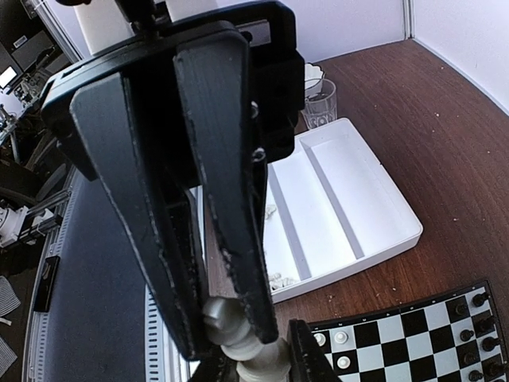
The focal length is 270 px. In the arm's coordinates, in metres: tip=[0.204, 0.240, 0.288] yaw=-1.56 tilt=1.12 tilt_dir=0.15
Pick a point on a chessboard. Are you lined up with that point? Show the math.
Chessboard: at (444, 337)
Going straight down, the gripper lands at: (322, 360)
Gap right in the picture ≈ 0.160 m
Gap up in the picture ≈ -0.004 m
Picture right, in the arm's axes = (cos(yaw), sin(yaw)) = (cos(-1.56), sin(-1.56)) = (0.011, -1.000)
Picture up, in the arm's axes = (-sin(yaw), cos(yaw)) = (1.000, 0.011)
Move = gap right × picture right + gap up × picture up = 0.160 × (0.011, -1.000) + (-0.004) × (1.000, 0.011) = (-0.002, -0.160) m
Goal = tip + move = (0.204, 0.240) + (-0.002, -0.160) = (0.202, 0.080) m
Distance to move = √((-0.002)² + (-0.160)²) = 0.160 m
Lined up (within 0.02 m)? 0.160 ≥ 0.02, so no
